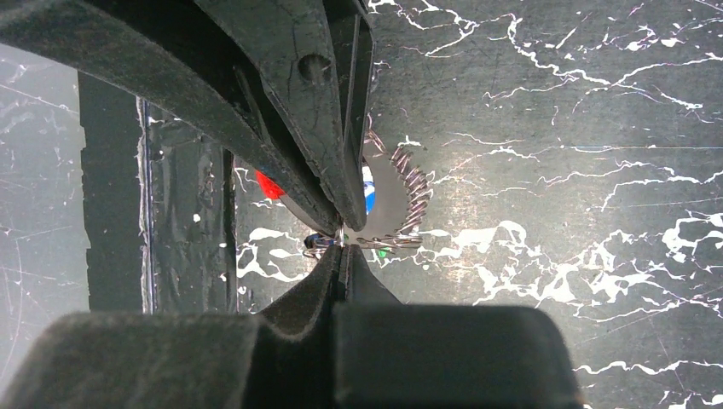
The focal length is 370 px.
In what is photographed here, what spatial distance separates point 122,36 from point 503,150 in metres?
0.24

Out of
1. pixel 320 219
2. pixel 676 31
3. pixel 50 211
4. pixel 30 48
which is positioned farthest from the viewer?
pixel 50 211

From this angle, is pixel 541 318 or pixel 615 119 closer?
pixel 541 318

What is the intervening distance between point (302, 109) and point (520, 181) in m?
0.20

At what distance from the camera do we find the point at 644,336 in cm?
25.9

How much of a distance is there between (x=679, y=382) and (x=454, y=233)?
190 millimetres

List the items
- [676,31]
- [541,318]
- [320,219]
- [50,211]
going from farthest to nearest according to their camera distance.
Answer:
[50,211] > [676,31] > [320,219] > [541,318]

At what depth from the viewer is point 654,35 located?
245 mm

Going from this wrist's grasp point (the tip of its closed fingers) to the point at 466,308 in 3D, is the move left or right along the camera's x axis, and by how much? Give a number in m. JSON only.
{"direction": "right", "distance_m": 0.017}

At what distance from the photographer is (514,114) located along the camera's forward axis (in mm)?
257

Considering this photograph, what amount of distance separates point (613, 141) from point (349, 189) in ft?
0.71

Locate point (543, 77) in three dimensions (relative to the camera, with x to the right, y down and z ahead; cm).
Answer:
(12.5, -9.0, 25.4)

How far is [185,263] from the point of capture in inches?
11.52

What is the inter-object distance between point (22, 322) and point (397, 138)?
34.7 cm

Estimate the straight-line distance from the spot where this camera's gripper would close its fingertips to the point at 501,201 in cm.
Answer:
15.7

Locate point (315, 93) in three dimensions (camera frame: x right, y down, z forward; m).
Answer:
(-0.012, -0.030, 0.096)

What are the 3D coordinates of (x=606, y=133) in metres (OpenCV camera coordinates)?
(0.168, -0.052, 0.252)

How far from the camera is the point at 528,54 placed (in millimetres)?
254

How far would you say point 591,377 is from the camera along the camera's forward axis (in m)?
0.26

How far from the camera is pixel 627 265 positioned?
257 millimetres

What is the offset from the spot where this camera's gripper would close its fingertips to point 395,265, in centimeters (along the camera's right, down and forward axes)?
(3.2, 2.5, 12.4)

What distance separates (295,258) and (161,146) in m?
0.14

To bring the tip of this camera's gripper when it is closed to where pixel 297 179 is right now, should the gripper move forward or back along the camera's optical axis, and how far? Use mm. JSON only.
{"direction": "back", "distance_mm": 26}

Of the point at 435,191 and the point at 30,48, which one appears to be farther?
the point at 435,191

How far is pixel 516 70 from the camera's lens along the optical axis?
10.05 inches

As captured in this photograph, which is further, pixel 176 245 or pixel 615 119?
pixel 176 245

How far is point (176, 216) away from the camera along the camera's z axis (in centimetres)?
29.0
